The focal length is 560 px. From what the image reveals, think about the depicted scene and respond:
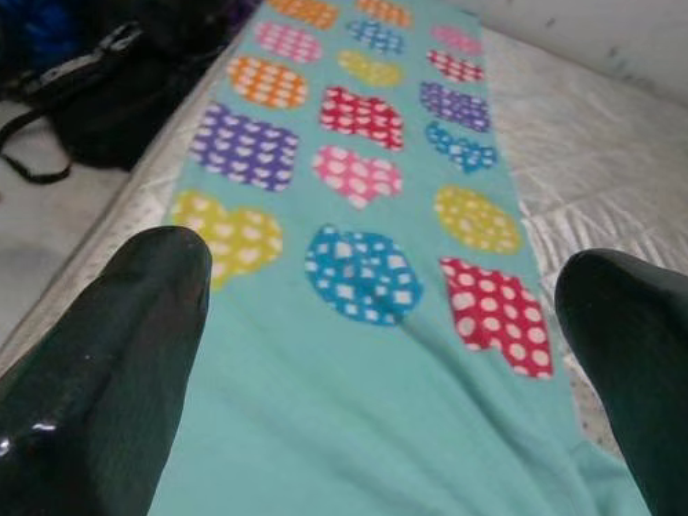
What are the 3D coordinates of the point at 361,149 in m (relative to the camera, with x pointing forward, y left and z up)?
(0.796, -0.026, 0.157)

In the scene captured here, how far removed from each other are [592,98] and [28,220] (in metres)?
1.254

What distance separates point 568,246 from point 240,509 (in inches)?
23.53

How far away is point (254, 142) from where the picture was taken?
2.372 feet

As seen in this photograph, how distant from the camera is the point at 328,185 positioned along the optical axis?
0.710 m

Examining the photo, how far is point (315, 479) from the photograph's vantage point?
0.440m

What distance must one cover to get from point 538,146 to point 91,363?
1.048 metres

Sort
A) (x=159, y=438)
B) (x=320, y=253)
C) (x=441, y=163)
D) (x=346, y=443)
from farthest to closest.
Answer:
1. (x=441, y=163)
2. (x=320, y=253)
3. (x=346, y=443)
4. (x=159, y=438)

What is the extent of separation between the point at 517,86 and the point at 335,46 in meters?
0.438

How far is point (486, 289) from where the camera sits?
2.190 feet

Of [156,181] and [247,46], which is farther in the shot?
[247,46]

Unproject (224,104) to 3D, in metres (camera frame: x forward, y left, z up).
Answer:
(0.761, 0.165, 0.213)

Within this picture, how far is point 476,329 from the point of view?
598 mm

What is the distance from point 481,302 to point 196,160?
1.232ft

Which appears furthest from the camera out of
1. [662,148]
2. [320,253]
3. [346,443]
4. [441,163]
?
[662,148]

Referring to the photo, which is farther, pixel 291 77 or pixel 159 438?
pixel 291 77

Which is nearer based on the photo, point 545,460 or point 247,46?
point 545,460

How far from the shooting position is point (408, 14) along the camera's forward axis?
49.65 inches

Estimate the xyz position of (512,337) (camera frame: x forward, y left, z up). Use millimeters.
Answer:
(624, -189, -88)

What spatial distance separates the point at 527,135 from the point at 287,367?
0.736m

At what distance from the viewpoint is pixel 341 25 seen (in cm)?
108.5

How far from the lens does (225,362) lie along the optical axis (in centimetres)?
48.8

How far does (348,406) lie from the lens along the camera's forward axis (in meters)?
0.495
